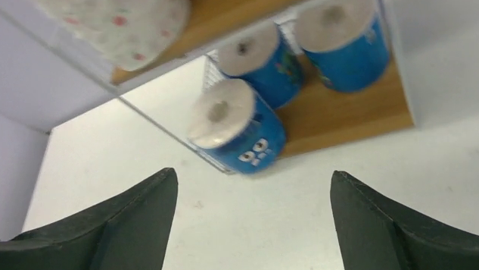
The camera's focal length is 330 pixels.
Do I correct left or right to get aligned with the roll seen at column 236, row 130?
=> left
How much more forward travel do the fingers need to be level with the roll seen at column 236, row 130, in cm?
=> 19.6
